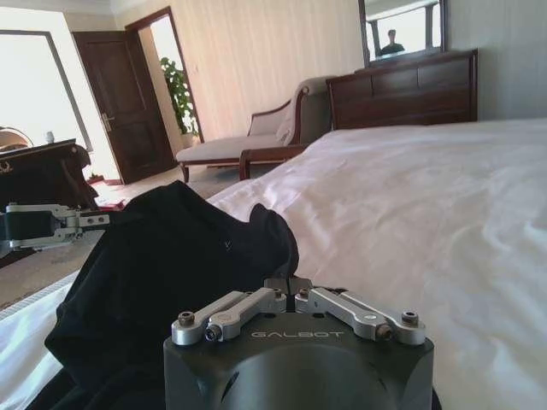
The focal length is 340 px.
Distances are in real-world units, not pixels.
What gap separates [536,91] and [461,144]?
2400 mm

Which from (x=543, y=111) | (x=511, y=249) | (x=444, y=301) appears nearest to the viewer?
(x=444, y=301)

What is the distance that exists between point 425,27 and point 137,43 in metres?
3.781

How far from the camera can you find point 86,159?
346.1 centimetres

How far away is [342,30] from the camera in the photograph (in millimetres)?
3187

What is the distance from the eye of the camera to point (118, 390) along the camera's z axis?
0.929 ft

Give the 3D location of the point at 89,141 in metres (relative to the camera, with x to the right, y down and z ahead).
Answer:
(-2.560, -0.934, 4.736)

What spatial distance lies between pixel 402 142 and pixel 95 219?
995 millimetres

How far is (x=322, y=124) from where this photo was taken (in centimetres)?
330.9

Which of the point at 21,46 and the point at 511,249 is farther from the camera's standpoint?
the point at 21,46

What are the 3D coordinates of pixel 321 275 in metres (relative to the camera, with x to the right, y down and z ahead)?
(0.075, 0.098, 0.476)

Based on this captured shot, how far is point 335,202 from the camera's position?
0.722m

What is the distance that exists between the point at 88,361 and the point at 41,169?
3176mm

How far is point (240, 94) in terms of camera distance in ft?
13.298

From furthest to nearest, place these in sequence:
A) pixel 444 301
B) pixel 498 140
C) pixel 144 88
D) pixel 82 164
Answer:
pixel 144 88 → pixel 82 164 → pixel 498 140 → pixel 444 301

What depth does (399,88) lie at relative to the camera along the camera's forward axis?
2.667 meters

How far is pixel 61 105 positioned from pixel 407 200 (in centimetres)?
499.4

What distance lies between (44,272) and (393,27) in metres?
3.498

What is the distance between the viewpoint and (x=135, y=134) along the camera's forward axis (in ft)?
15.822

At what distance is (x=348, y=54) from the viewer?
324.0 cm

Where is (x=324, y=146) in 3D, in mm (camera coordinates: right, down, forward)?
(219, -239, 1325)

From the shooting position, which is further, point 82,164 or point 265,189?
point 82,164

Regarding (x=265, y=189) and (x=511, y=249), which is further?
(x=265, y=189)
